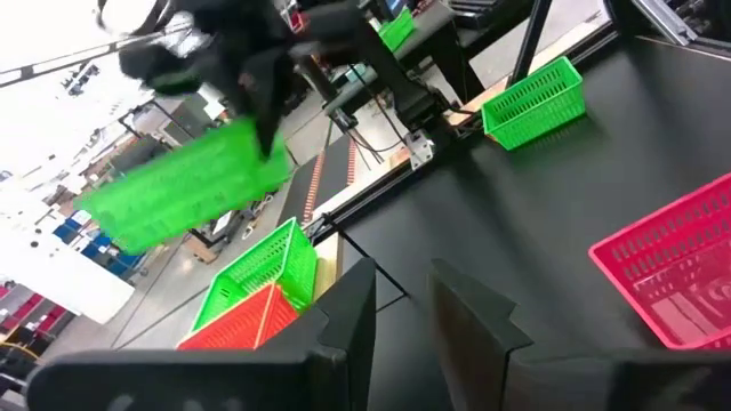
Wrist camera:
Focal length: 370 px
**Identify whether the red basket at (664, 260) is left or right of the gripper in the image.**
Right

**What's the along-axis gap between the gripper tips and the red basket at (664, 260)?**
Roughly 20.4 centimetres

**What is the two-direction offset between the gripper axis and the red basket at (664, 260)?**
Right by 26.1 centimetres; down by 10.5 centimetres

